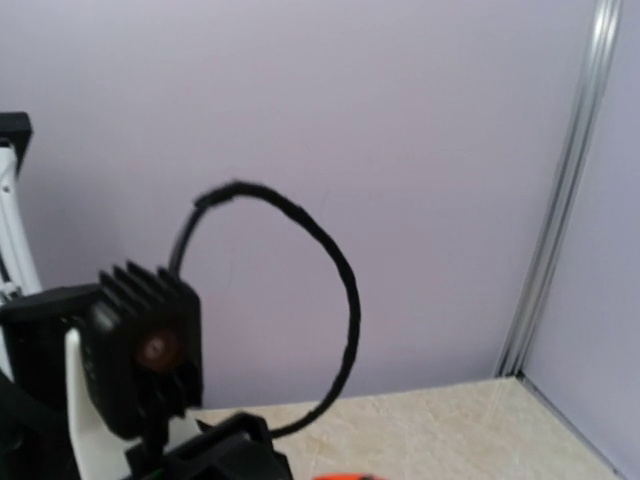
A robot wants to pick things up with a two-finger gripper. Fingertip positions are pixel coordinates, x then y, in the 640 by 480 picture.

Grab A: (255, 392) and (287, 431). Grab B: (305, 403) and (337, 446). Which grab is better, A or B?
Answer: B

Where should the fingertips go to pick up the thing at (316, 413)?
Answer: [[284, 409], [355, 425]]

